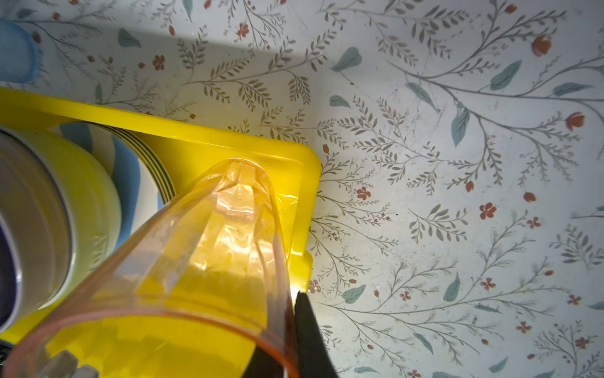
[request] In this picture, how far from the camera is the spot at pixel (x=429, y=253)? Round it.
[reply] 0.24 metres
[request] In this picture, how far from the camera is the spot at pixel (x=323, y=182)? Round it.
[reply] 0.24 metres
[request] In this picture, how far from the camera is the spot at pixel (x=422, y=277)? Round it.
[reply] 0.25 metres
